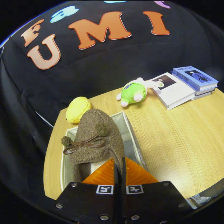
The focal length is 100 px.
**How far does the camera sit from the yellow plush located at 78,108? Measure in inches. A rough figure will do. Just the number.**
21

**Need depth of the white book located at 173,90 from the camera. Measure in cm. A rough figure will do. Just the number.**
44

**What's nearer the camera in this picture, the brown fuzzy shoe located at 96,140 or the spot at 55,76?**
brown fuzzy shoe located at 96,140

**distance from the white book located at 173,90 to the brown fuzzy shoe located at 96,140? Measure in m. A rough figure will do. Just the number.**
0.48

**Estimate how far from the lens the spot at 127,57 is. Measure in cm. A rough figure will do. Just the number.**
62

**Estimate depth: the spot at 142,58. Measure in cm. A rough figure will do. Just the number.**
62

